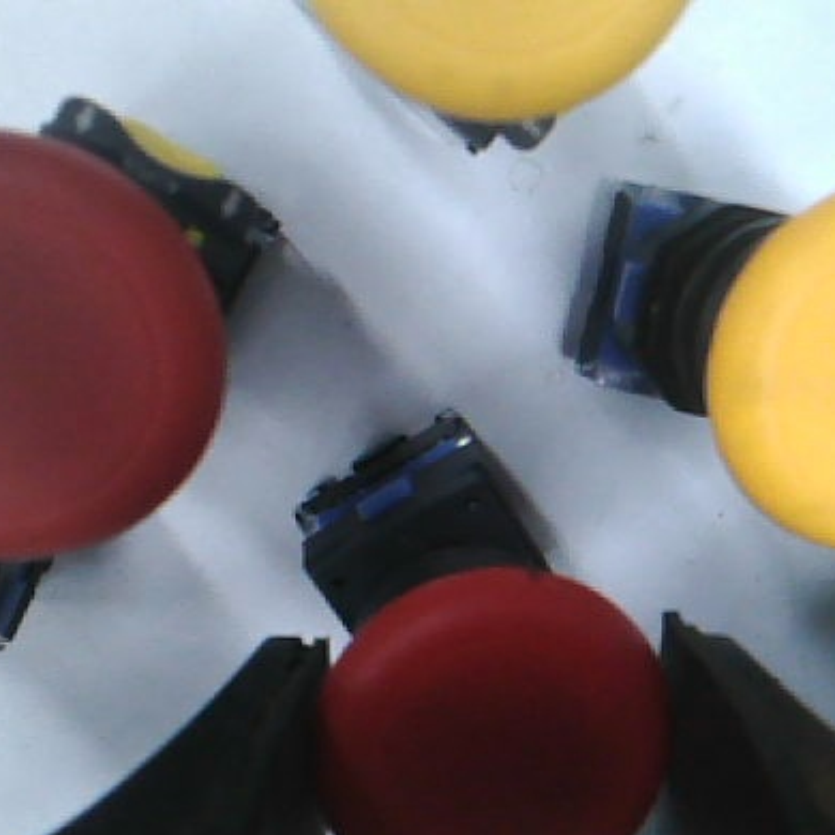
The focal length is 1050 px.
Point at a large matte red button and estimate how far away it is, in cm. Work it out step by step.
Position in the image: (13, 347)
Edge pixels: (13, 135), (13, 557)
Size in the image = 557 - 135 = 422 px
True size ≈ 3.7 cm
Depth = focal length * true size / size in the image = 1050 * 3.7 / 422 = 9.2 cm
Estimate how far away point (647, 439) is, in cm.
18.2
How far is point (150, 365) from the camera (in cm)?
9.3
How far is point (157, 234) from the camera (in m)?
0.092
